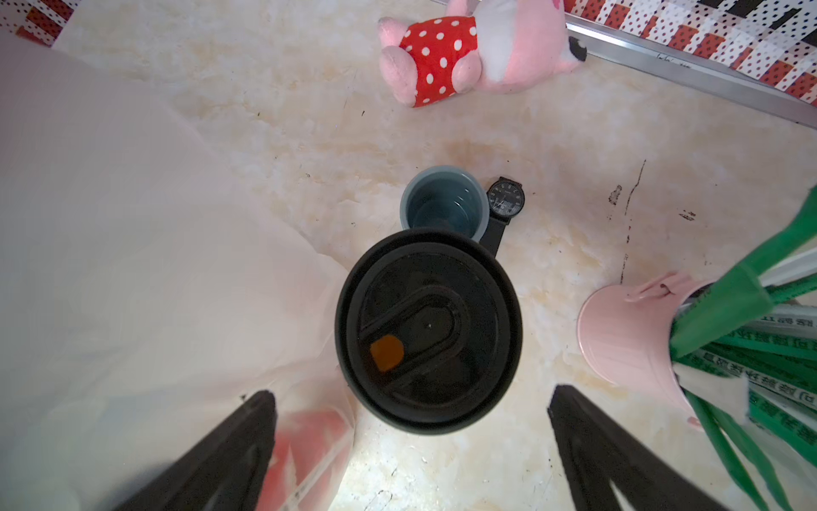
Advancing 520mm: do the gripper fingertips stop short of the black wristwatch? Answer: Nope
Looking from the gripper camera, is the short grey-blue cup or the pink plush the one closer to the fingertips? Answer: short grey-blue cup
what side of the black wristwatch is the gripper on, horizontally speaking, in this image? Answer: left
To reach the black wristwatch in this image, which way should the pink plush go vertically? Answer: down
